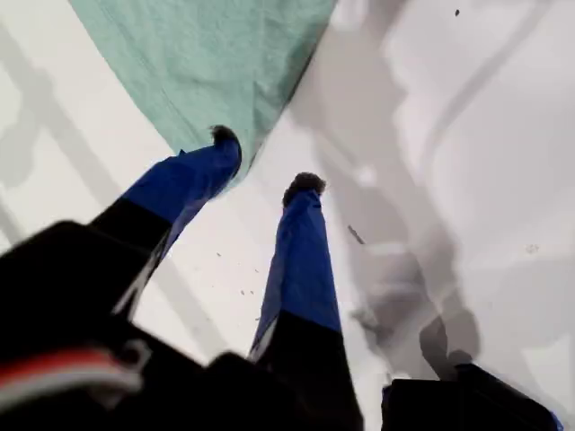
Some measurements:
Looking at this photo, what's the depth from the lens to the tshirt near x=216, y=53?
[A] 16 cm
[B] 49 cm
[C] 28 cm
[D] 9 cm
C
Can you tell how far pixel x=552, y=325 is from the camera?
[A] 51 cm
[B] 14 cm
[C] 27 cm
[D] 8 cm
C
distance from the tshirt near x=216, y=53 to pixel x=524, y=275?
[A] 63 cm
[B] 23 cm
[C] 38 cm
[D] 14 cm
B
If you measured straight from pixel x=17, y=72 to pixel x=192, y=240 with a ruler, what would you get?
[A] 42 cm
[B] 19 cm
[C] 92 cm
B
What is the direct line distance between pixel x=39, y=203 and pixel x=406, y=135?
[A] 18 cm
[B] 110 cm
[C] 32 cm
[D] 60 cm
C
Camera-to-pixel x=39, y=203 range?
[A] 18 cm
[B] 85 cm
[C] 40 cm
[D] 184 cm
C
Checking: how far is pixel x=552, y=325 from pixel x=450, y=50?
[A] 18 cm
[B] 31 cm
A
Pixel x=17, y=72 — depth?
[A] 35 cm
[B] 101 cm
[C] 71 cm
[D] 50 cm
A
